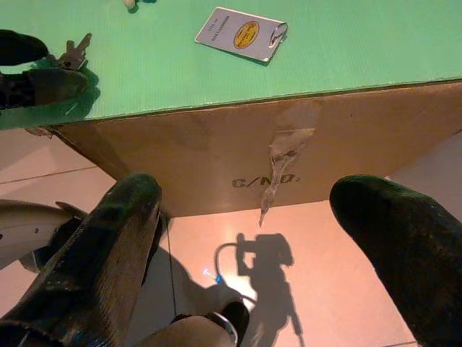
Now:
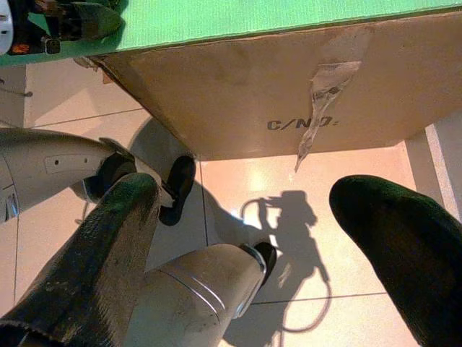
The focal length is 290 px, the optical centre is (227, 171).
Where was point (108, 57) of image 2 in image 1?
[64, 126]
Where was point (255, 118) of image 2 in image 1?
[220, 177]
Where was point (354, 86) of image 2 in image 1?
[311, 148]
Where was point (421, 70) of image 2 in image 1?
[370, 134]
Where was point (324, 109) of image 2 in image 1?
[283, 169]
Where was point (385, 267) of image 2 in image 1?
on the gripper
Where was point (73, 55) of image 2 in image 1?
[25, 126]
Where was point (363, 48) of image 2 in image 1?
[315, 117]
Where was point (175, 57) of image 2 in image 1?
[134, 127]
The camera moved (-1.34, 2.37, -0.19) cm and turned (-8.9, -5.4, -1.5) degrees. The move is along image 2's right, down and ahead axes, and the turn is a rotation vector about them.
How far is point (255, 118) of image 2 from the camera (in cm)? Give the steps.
Match in image 1: (220, 177)
Lens distortion: small
Corrected for the turn = (220, 177) rotated by (8.9, 5.4, 1.5) degrees = (248, 132)
Parallax in y = 132 − 118 = 14 px
Pixels from centre = 132 − 171 = -39 px
Depth = (focal length × move down − pixels from centre × move ahead) ÷ parallax = (290 × 2.37 − (-39) × (-0.19)) ÷ 14 = (687.3 − 7.41) ÷ 14 = 679.89 ÷ 14 = 48.6 cm
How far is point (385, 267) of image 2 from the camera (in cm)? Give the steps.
Match in image 1: it moves with the camera, so can't triangulate
Depth by eye ≈ 7.9 cm
